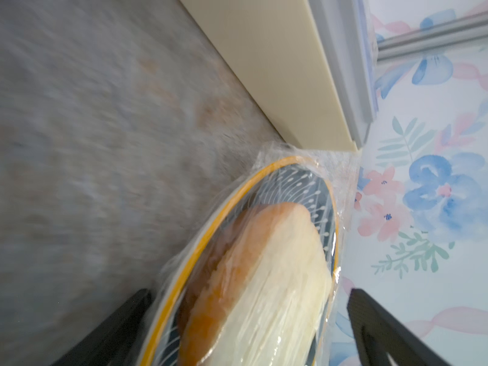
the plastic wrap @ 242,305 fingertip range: 0.008 meters
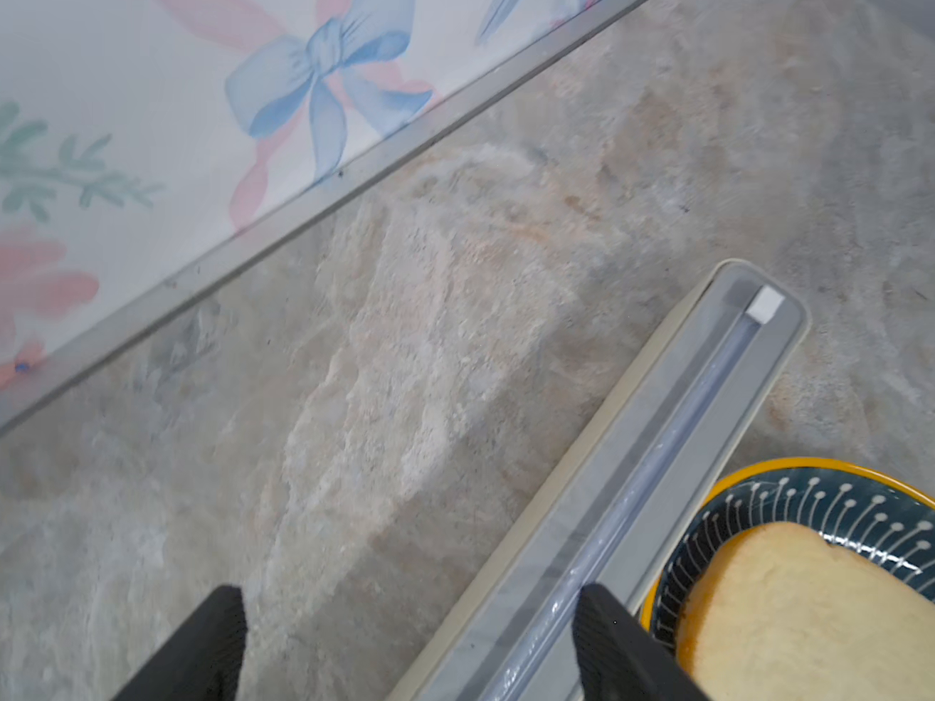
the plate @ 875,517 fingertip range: 0.284 meters
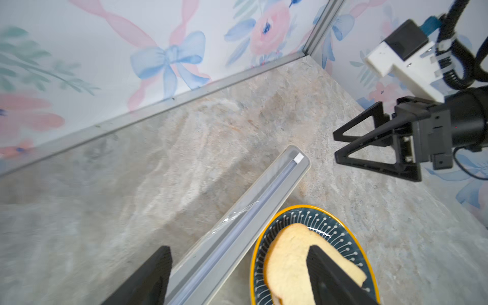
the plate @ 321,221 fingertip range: 0.257 meters
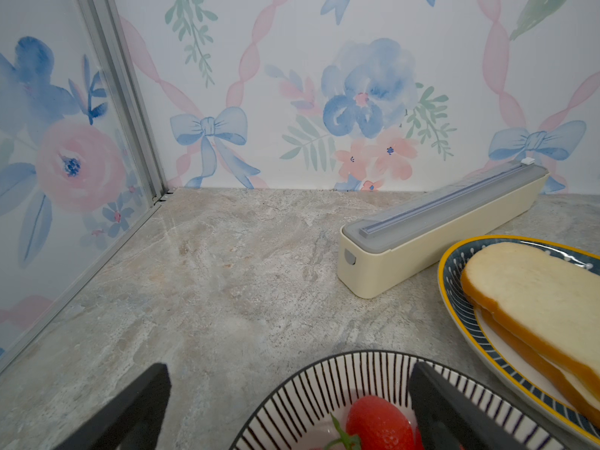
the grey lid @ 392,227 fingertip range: 0.199 meters
